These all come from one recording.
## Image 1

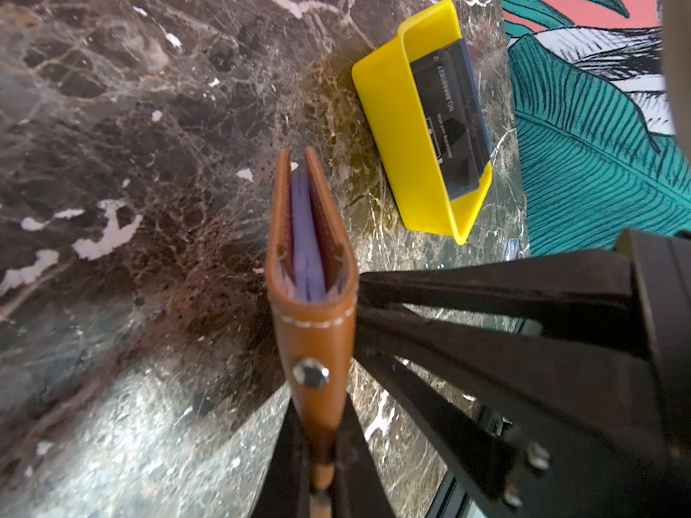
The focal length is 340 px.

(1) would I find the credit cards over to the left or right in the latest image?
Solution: right
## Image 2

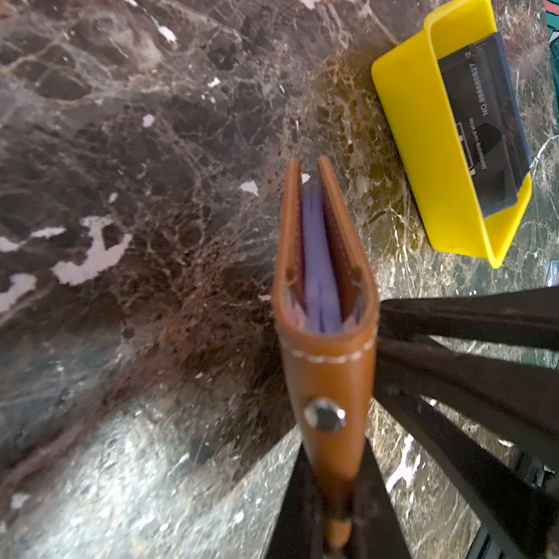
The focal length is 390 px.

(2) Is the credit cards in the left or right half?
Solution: right
